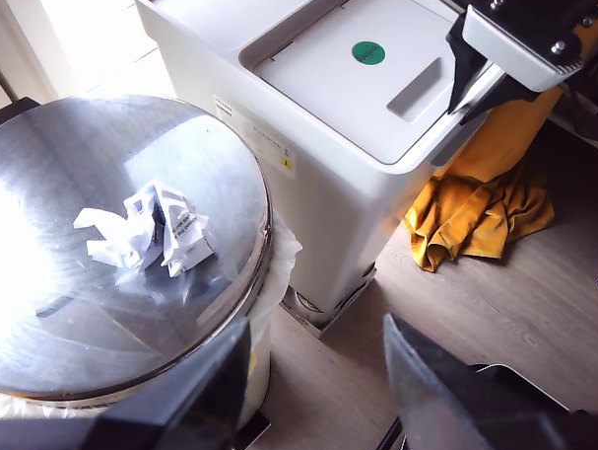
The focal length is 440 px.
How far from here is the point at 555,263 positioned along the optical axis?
1108 mm

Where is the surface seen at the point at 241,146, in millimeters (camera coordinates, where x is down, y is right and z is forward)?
(-73, -53, 416)

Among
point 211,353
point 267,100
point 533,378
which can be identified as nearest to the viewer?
point 211,353

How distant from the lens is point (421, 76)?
1.517ft

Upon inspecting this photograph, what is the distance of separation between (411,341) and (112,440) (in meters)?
0.072

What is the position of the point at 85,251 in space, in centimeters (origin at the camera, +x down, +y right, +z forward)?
(2.1, -16.9, 35.8)

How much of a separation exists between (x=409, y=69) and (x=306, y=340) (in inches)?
26.19

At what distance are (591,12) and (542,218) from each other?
0.979 meters

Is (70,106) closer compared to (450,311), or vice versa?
(70,106)

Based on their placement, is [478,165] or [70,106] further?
[478,165]

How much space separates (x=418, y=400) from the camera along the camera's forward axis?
10.2 centimetres

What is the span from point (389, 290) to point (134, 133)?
0.763 metres

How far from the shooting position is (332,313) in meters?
0.931

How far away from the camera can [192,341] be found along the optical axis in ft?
1.065

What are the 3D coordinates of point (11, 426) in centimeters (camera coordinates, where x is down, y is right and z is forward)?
(2.6, -3.7, 5.7)

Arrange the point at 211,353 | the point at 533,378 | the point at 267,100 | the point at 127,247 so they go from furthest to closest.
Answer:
the point at 533,378
the point at 267,100
the point at 127,247
the point at 211,353

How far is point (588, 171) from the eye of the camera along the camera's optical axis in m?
1.265

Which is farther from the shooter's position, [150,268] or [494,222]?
[494,222]

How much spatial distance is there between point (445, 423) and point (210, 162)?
0.350 metres

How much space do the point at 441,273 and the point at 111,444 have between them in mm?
1085

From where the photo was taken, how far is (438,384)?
0.090 m

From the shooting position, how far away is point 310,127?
412mm

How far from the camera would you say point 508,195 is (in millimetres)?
1174
